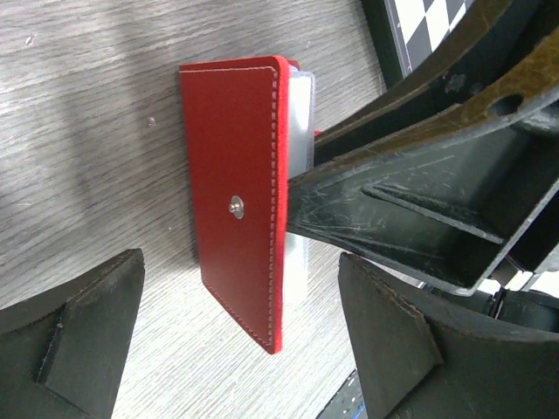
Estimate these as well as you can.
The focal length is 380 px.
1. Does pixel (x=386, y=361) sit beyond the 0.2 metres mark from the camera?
No
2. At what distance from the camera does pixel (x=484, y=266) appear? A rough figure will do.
In this image, the depth of pixel (x=484, y=266) is roughly 0.14 metres.
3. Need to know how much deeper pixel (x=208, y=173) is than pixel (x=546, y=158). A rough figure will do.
In this image, pixel (x=208, y=173) is behind pixel (x=546, y=158) by roughly 0.04 metres.
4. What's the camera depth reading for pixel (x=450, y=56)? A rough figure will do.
From the lens, pixel (x=450, y=56) is about 0.15 metres away.
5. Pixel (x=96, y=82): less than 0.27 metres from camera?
Yes
